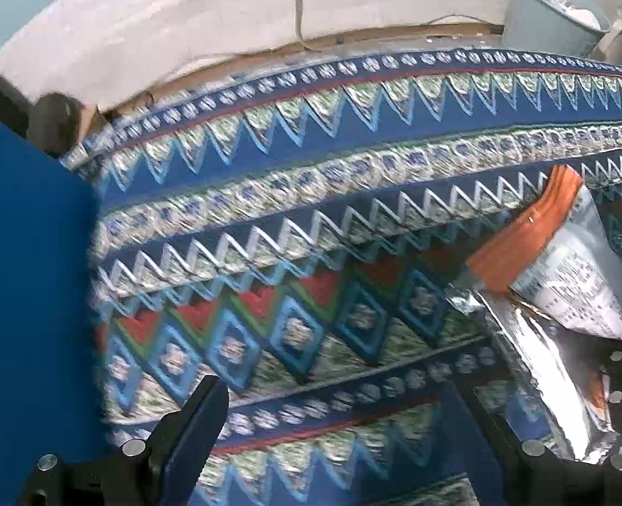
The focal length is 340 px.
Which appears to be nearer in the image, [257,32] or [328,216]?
[328,216]

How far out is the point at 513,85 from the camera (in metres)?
0.20

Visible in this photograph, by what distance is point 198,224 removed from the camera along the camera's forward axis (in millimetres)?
192

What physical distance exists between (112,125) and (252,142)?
129 mm

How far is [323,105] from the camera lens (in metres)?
0.21

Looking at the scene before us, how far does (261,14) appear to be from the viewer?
0.62 meters

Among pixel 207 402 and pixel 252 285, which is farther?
pixel 252 285

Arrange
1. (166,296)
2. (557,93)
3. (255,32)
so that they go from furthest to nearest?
(255,32) > (557,93) > (166,296)

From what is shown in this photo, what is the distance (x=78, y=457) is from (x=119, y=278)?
0.11 meters

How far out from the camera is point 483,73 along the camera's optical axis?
0.20 metres

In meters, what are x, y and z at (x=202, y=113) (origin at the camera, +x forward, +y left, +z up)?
(0.211, 0.076, 0.098)

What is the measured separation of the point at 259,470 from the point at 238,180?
6.66 inches

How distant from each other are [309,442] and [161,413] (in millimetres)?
84

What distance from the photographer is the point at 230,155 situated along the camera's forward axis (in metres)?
0.21

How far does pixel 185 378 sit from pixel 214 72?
812mm

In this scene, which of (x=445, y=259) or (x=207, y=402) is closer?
(x=207, y=402)

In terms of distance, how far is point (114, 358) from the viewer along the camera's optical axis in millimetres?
163

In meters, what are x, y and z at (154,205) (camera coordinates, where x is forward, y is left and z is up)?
(0.196, 0.100, 0.032)

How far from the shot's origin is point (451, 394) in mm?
93

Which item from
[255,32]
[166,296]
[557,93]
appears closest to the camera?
[166,296]

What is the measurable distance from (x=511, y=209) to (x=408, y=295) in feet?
0.31

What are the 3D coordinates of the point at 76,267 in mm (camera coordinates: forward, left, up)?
(185, 159, -5)

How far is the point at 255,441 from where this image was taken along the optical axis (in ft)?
0.51
